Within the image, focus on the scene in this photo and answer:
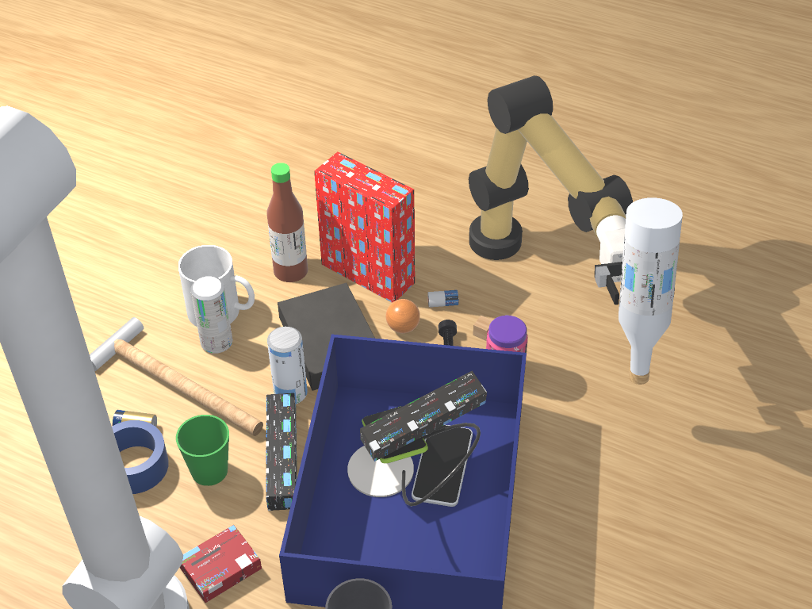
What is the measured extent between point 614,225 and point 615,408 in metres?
0.29

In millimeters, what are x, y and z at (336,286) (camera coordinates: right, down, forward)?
(-116, -30, 2195)

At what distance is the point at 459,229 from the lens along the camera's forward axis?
7.693 ft

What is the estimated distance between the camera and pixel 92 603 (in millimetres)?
1679

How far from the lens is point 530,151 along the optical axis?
8.172 feet

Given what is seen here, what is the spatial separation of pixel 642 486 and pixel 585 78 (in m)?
1.00

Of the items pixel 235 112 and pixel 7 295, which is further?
pixel 235 112

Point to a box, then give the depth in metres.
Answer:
(423, 415), 1.908 metres

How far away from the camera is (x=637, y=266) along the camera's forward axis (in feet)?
5.96

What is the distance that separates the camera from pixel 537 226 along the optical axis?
7.706 feet

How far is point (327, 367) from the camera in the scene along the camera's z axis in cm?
196.6

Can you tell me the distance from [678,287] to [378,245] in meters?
0.53

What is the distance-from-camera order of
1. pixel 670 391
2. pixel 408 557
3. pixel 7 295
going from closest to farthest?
pixel 7 295, pixel 408 557, pixel 670 391

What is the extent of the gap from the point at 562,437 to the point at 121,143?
1065 millimetres

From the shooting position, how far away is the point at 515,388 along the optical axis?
203.8 cm

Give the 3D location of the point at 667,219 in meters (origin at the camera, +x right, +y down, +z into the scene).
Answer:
(0.356, -0.116, 1.785)

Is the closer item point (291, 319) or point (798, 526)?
point (798, 526)

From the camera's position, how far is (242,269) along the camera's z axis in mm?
2281
